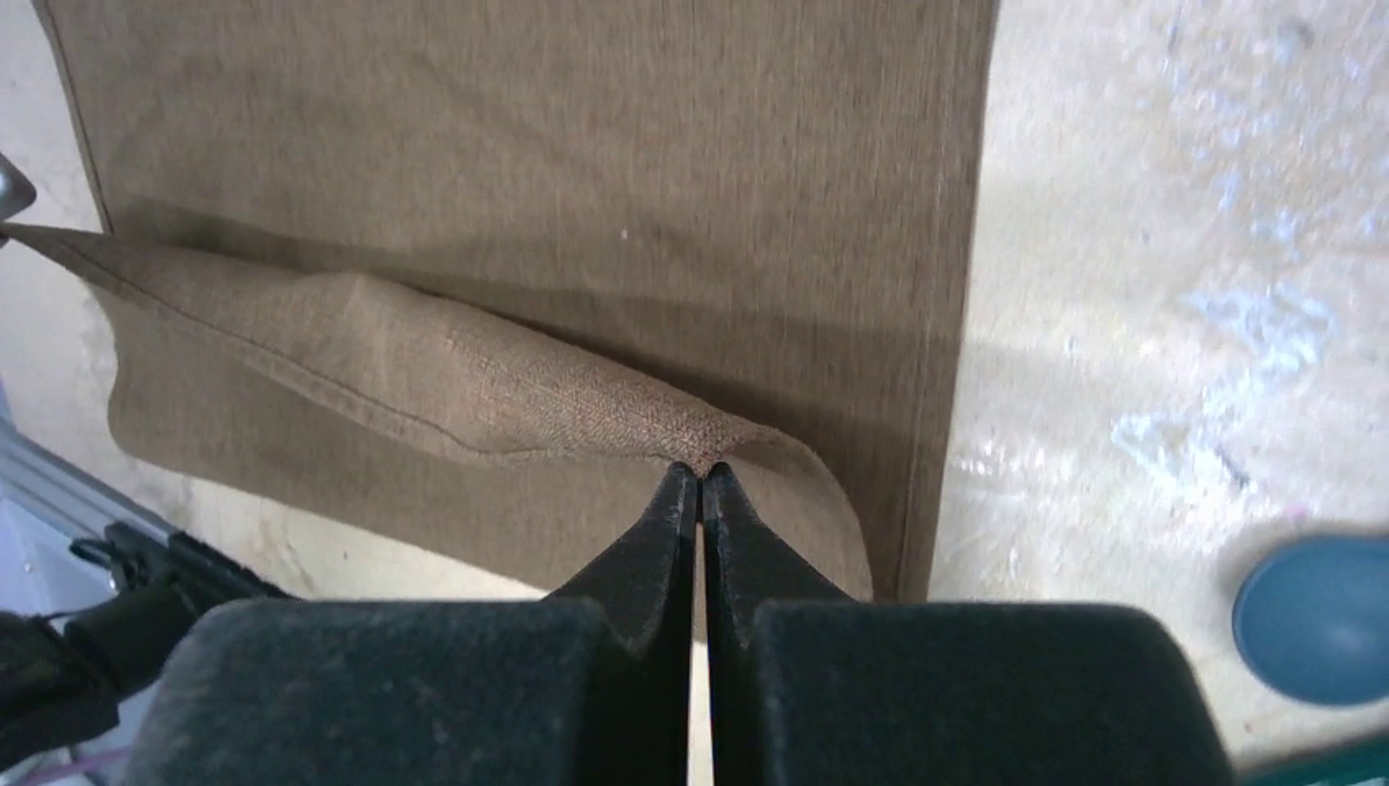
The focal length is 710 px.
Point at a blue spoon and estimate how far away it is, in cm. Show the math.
Position in the image: (1314, 596)
Edge pixels: (1311, 539), (1311, 701)
Apparent size = 701 - 539 = 162 px
True size ~ 4.2 cm
Distance from the camera = focal length * true size / apparent size = 710 * 4.2 / 162 = 18.4 cm
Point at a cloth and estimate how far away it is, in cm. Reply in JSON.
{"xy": [528, 249], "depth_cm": 26.7}
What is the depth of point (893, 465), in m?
0.227
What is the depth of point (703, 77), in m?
0.218
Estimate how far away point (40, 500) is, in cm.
58.4
